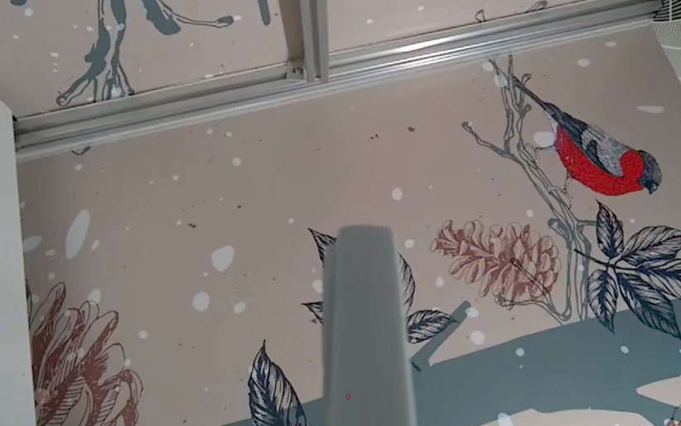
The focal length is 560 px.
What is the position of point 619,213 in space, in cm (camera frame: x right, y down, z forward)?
(38.2, 0.4, 75.9)

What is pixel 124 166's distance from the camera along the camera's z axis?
81.0 centimetres

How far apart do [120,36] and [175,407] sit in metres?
0.435

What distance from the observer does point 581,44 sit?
2.856ft

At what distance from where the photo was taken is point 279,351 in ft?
2.325

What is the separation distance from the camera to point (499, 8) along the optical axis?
0.838 metres

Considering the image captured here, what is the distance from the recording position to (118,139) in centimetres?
82.5

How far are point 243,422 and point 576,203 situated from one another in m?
0.522

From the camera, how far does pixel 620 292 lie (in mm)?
719

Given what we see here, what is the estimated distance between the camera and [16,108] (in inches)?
30.76

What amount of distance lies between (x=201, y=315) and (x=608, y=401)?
528 millimetres

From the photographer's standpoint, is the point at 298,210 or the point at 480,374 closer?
the point at 480,374

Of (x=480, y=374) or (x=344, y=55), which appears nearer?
(x=480, y=374)

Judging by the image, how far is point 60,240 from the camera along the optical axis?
0.774 metres

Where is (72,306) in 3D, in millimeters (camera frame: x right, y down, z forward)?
(-354, 119, 742)

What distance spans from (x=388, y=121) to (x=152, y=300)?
1.327 feet

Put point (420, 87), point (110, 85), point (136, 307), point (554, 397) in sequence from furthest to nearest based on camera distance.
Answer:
point (420, 87) > point (110, 85) > point (136, 307) > point (554, 397)

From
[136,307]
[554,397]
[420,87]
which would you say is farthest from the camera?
[420,87]

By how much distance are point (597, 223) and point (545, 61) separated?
0.824 feet

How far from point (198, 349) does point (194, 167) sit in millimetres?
244

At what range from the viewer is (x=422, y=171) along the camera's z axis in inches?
31.25

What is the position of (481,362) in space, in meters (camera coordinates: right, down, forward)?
(0.181, 0.181, 0.695)
